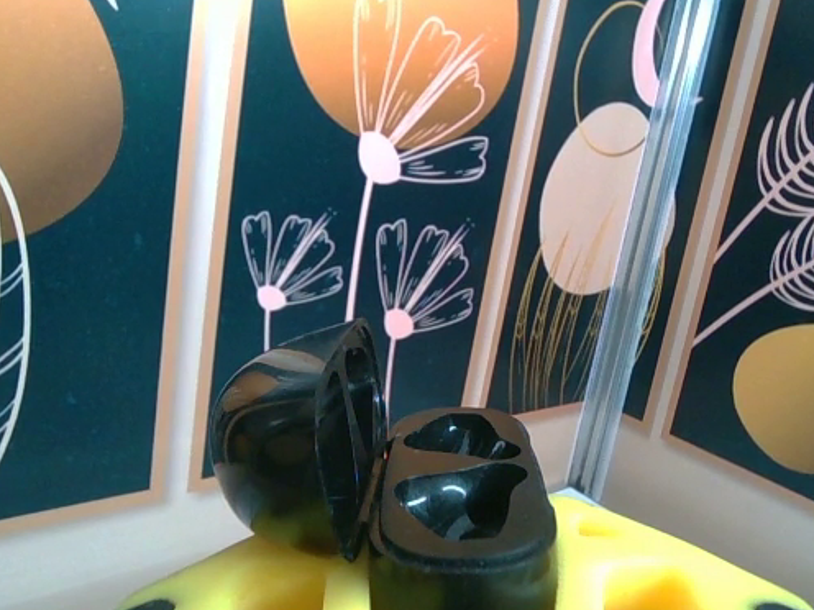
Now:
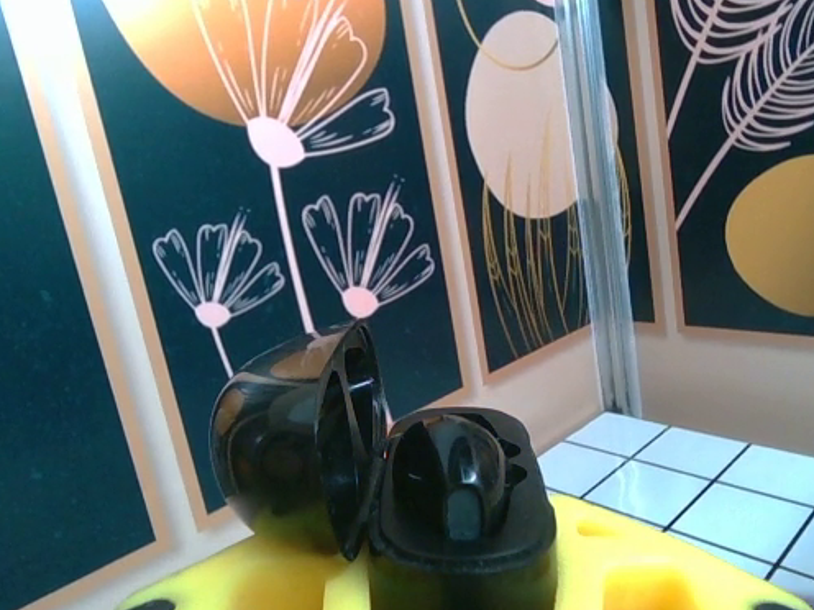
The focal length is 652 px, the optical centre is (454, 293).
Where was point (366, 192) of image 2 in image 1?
[439, 226]
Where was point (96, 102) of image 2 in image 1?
[242, 77]
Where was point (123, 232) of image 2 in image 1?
[223, 201]
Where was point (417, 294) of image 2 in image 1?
[449, 331]
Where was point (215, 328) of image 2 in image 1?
[269, 311]
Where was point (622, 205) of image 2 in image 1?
[650, 306]
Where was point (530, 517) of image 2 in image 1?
on the gripper
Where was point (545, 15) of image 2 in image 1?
[642, 113]
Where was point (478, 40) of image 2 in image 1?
[579, 118]
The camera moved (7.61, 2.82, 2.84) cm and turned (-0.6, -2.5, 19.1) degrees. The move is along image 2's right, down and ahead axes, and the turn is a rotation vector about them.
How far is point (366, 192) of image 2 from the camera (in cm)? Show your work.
Same point in image 1: (439, 226)
Lens distortion: small
With the camera's turn undone = (439, 226) rotated by (0.6, 2.5, -19.1) degrees = (445, 223)
Disparity in x = 445 − 366 = 79 px
Pixels from centre = 445 − 454 = -9 px
Depth = (focal length × move right − pixels from centre × move ahead) / disparity = (652 × 7.61 − (-9) × 2.84) / 79 = (4961.72 − (-25.56)) / 79 = 4987.28 / 79 = 63.1 cm
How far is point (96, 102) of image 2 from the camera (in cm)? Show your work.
Same point in image 1: (242, 77)
Lens distortion: small
With the camera's turn undone = (242, 77) rotated by (0.6, 2.5, -19.1) degrees = (213, 149)
Disparity in x = 213 − 96 = 117 px
Pixels from centre = 213 − 454 = -241 px
Depth = (focal length × move right − pixels from centre × move ahead) / disparity = (652 × 7.61 − (-241) × 2.84) / 117 = (4961.72 − (-684.44)) / 117 = 5646.16 / 117 = 48.3 cm
